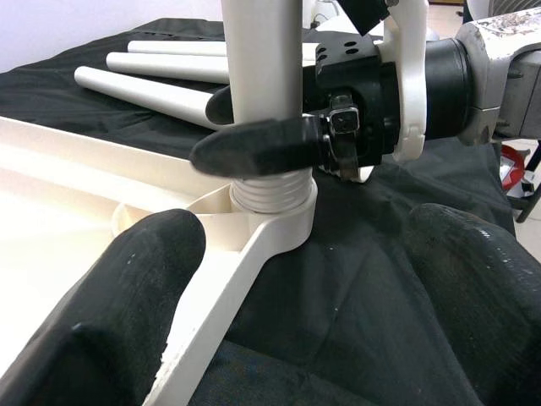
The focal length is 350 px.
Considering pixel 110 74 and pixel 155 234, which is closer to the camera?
pixel 155 234

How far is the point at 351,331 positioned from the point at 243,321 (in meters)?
0.06

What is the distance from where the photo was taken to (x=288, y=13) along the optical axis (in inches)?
5.55

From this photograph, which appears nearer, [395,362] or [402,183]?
[395,362]

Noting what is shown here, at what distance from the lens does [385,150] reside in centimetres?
15.9

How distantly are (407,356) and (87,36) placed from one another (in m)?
0.67

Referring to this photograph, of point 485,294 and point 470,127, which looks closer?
point 485,294

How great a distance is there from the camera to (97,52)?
0.52 meters

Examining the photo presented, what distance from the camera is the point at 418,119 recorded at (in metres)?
0.14

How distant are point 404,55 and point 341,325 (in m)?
0.13

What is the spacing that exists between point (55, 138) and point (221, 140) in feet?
0.62

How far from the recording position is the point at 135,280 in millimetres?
64

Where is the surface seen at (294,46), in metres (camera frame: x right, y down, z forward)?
(0.009, -0.068, 0.150)

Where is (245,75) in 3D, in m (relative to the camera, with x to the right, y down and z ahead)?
(-0.013, -0.056, 0.153)

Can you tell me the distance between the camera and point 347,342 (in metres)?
0.17

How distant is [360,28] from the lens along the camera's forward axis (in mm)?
138

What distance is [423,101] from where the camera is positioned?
0.466 ft

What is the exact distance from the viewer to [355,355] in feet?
0.54

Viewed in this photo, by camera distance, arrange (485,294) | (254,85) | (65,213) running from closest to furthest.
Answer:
1. (485,294)
2. (254,85)
3. (65,213)

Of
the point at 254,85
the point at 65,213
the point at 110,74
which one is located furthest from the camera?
the point at 110,74

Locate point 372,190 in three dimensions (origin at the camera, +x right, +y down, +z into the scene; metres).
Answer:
(0.073, -0.008, 0.254)

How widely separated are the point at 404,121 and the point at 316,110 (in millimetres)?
44

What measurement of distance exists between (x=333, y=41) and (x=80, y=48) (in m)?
0.52
